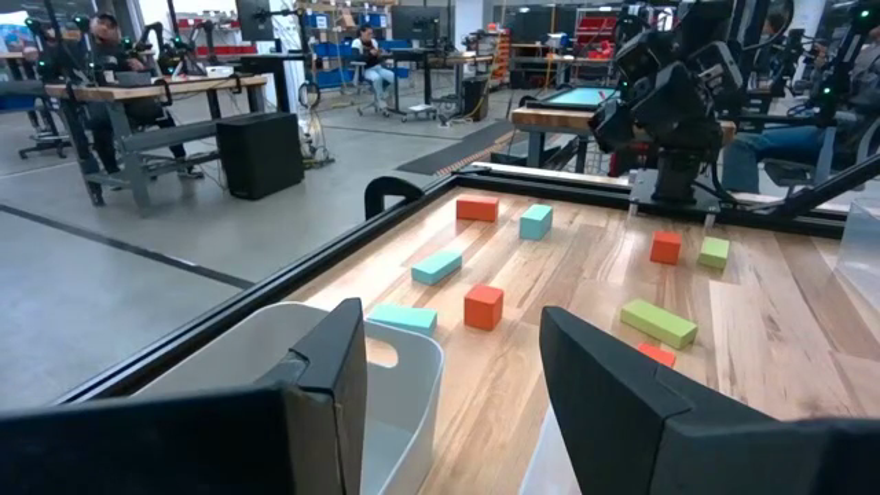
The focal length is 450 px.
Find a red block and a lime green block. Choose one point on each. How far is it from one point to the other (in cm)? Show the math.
Red block: at (484, 300), depth ≈ 41.4 cm
Lime green block: at (664, 325), depth ≈ 40.1 cm
Difference in the image plane ≈ 16.3 cm
Depth difference = 41.4 − 40.1 = 1.3 cm
Distance = √(difference in the image plane² + depth difference²) = √(16.3² + 1.3²) = 16.4 cm
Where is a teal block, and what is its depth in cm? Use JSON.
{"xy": [442, 263], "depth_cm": 51.1}
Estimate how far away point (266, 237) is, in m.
2.67
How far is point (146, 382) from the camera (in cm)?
34.6
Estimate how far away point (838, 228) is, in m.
0.60
